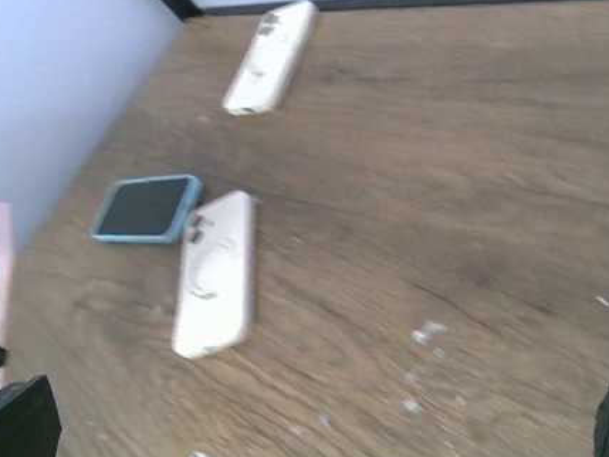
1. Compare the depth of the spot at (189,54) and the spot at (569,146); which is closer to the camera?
The spot at (569,146), I think.
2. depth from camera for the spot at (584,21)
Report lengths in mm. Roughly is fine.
The depth is 404 mm.
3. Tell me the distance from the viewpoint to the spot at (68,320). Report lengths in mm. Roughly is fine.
Somewhere near 614 mm.
